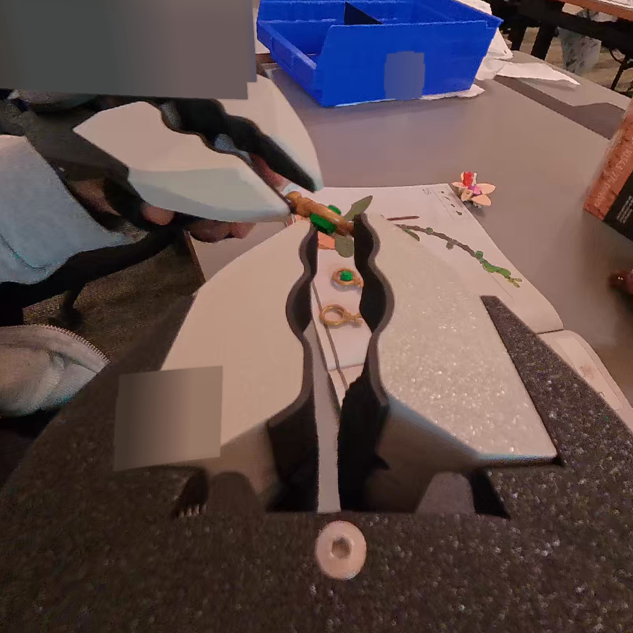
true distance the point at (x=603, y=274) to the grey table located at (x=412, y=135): 27.6 centimeters
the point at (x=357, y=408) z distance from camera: 25.2 centimeters
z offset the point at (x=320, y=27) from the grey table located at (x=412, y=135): 13.4 centimeters
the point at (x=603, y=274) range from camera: 34.2 centimeters
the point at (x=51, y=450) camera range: 7.0 centimeters
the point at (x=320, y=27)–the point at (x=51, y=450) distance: 75.1 centimeters
